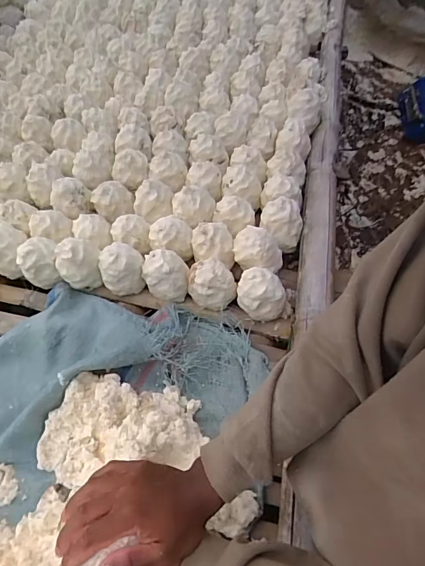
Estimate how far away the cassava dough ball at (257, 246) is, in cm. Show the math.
Edges: (233, 250), (281, 250)
True size ≈ 9.5 cm
Apparent size = 281 - 233 = 48 px
Focal length ≈ 400 px
Depth = focal length × true size / apparent size = 400 × 9.5 / 48 = 79.2 cm
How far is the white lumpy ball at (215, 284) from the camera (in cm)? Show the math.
Edges: (212, 257), (212, 310)
True size ≈ 10.2 cm
Apparent size = 310 - 257 = 53 px
Depth = focal length × true size / apparent size = 400 × 10.2 / 53 = 77.0 cm
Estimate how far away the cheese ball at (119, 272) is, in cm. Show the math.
Edges: (121, 242), (121, 296)
True size ≈ 10.5 cm
Apparent size = 296 - 242 = 54 px
Depth = focal length × true size / apparent size = 400 × 10.5 / 54 = 77.8 cm
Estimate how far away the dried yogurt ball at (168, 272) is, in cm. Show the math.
Edges: (165, 249), (165, 301)
True size ≈ 10.2 cm
Apparent size = 301 - 249 = 52 px
Depth = focal length × true size / apparent size = 400 × 10.2 / 52 = 78.5 cm
